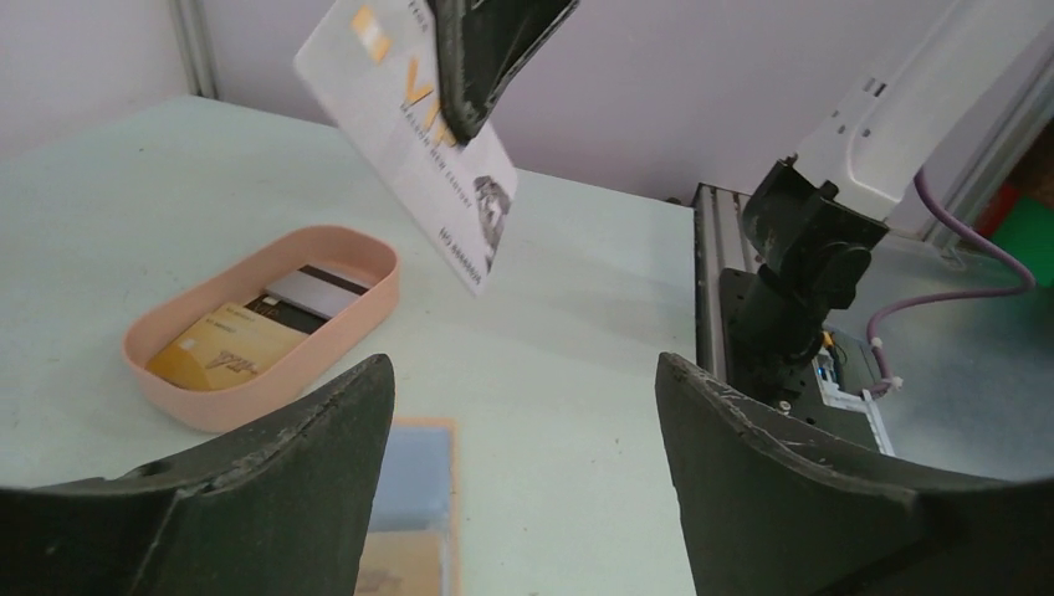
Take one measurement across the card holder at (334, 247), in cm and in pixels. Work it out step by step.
True size ≈ 18.9 cm
Edges: (146, 397), (398, 258)
Apparent size = √((398 − 146)² + (397 − 258)²) = 288 px
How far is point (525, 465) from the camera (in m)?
0.34
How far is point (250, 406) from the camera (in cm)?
31.5
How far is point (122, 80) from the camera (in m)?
0.65
